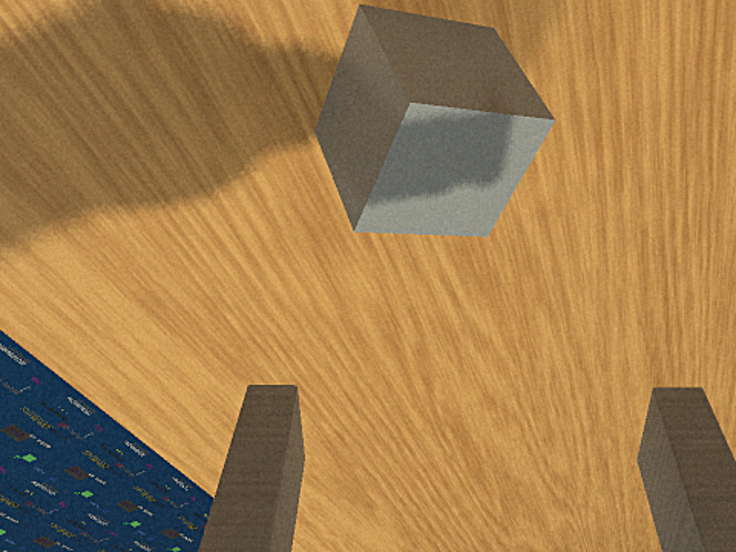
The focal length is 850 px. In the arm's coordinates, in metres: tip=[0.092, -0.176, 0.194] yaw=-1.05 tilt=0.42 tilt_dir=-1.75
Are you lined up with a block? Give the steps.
Block: pixel (428, 124)
Where the gripper would land: (294, 10)
Offset right in the image ≈ 0.024 m
Offset up in the image ≈ -0.011 m
Image right, in the arm's axes = (cos(yaw), sin(yaw)) = (cos(-1.05), sin(-1.05)) = (0.498, -0.867)
Image up, in the arm's axes = (-sin(yaw), cos(yaw)) = (0.867, 0.498)
Move = offset right × image right + offset up × image up = 0.024 × (0.498, -0.867) + (-0.011) × (0.867, 0.498) = (0.002, -0.026) m
New position = tip + move = (0.092, -0.176) + (0.002, -0.026) = (0.094, -0.202) m
Length of the move = √(0.002² + (-0.026)²) = 0.026 m
Lined up (within 0.02 m)? 0.026 ≥ 0.02, so no
